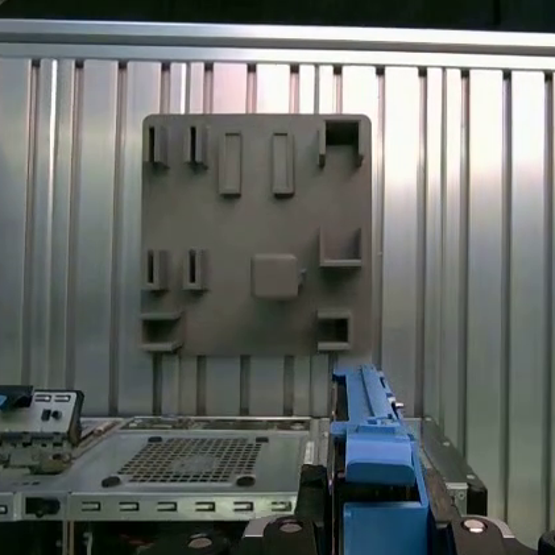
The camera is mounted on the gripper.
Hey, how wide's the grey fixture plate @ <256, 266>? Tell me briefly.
Maybe 20.5 cm.
